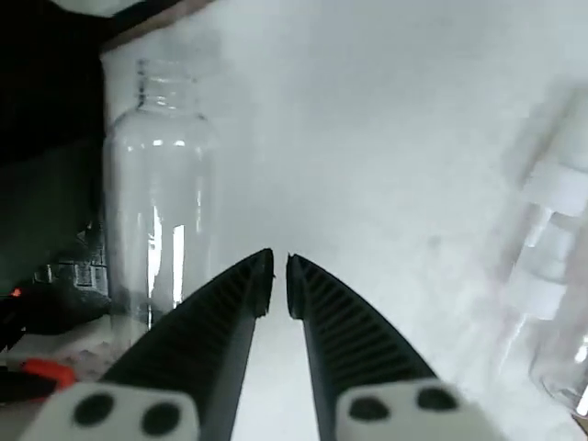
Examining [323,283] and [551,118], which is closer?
[323,283]

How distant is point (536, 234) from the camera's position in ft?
0.632

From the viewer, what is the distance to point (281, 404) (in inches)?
8.54

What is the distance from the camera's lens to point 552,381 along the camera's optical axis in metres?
0.219

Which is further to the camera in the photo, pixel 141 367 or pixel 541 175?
pixel 541 175

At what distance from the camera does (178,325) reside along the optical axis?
0.101 m

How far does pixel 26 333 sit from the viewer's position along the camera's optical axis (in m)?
0.186

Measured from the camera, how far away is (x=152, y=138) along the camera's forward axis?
176 millimetres

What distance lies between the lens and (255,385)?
0.696 feet

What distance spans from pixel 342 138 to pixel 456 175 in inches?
2.11

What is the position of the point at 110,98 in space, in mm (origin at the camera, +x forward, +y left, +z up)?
(172, 80, 51)

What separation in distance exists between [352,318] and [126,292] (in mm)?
131

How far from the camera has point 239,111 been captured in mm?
174

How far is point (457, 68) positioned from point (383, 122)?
0.036 m

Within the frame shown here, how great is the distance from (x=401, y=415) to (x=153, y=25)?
16.1 centimetres

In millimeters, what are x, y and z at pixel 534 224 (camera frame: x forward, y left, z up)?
(191, -106, -2)

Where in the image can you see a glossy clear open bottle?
[161,193]
